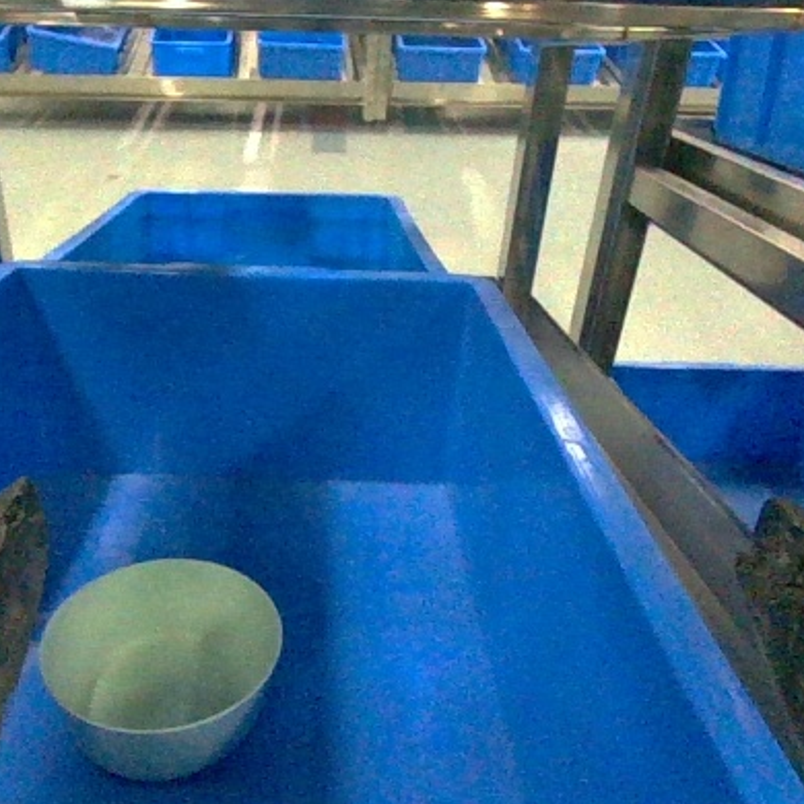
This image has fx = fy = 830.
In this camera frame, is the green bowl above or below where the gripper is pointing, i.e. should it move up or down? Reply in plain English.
To point straight at the green bowl, the robot's hand shifts in its camera picture down.
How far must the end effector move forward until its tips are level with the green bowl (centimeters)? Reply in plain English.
Measured along the approach axis, the fingertips are short of the green bowl by 22.2 cm.
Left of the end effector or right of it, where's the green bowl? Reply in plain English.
To bring the tool in line with the green bowl, nudge it left.
